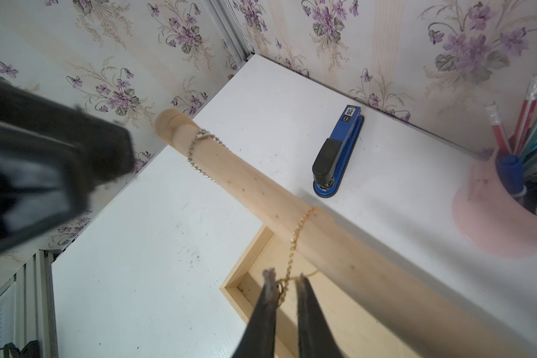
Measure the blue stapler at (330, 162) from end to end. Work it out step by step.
True size ~ 15.2 cm
Opposite edges: (318, 195), (352, 105)
Apparent size = sqrt((352 - 318)**2 + (195 - 105)**2) = 96 px
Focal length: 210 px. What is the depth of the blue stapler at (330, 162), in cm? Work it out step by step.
Distance from the camera = focal length * true size / apparent size = 210 * 15.2 / 96 = 33.2 cm
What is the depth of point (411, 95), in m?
0.331
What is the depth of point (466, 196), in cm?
23.1
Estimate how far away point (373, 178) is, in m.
0.332
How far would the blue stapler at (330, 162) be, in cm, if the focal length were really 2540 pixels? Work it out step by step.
Distance from the camera = focal length * true size / apparent size = 2540 * 15.2 / 96 = 402.2 cm
